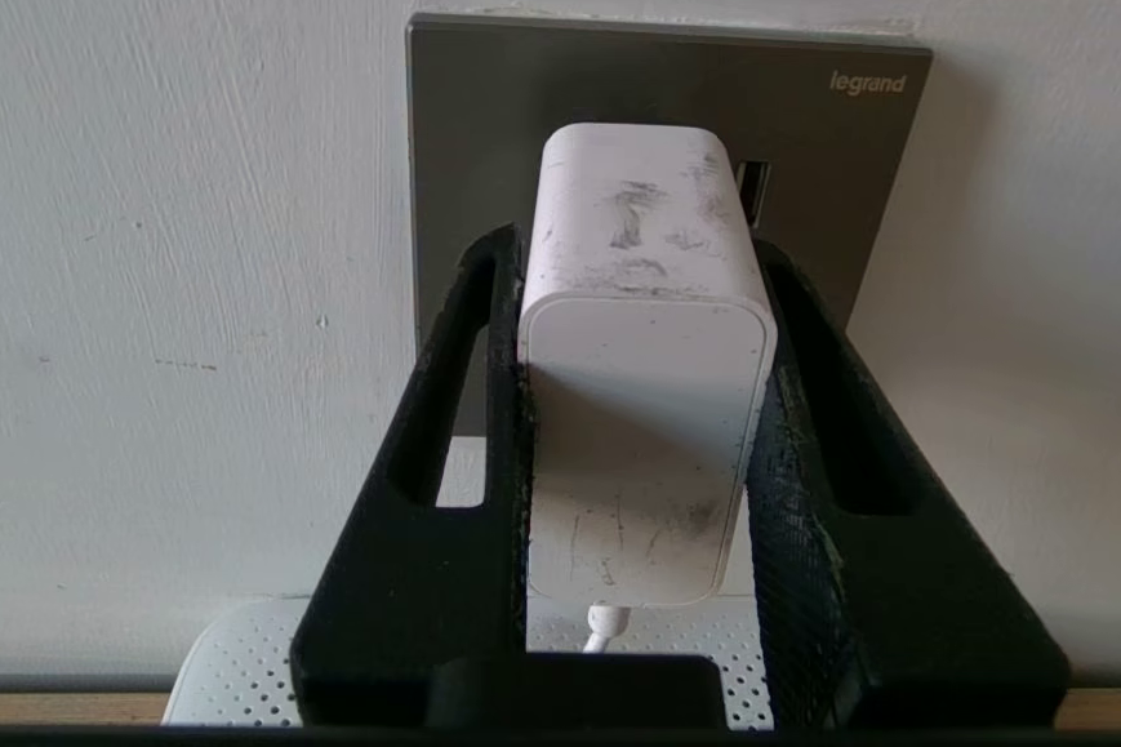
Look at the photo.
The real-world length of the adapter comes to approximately 72mm.
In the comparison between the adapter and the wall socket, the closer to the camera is the adapter.
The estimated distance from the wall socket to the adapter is 72mm.
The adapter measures 30mm across.
